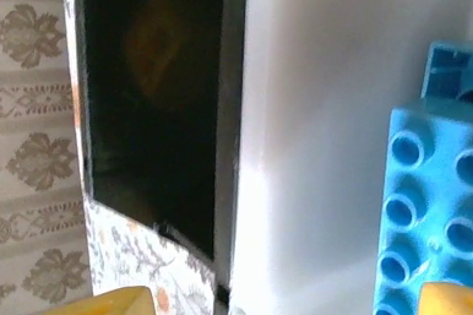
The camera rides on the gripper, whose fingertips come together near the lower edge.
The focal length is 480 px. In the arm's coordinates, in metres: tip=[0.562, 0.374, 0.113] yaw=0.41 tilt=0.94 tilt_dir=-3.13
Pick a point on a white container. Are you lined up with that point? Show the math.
White container: pixel (363, 14)
Where the gripper would land if lowered straight down: (414, 252)
Gap right in the picture ≈ -0.009 m
Gap up in the picture ≈ 0.058 m
Picture right, in the arm's axes = (cos(yaw), sin(yaw)) = (cos(0.41), sin(0.41)) = (0.917, 0.399)
Picture up, in the arm's axes = (-sin(yaw), cos(yaw)) = (-0.399, 0.917)
Move = gap right × picture right + gap up × picture up = -0.009 × (0.917, 0.399) + 0.058 × (-0.399, 0.917) = (-0.031, 0.050) m
Target = tip + move = (0.562, 0.374) + (-0.031, 0.050) = (0.531, 0.424) m
Distance to move = √((-0.031)² + 0.050²) = 0.059 m
Lined up (within 0.02 m)? 0.059 ≥ 0.02, so no
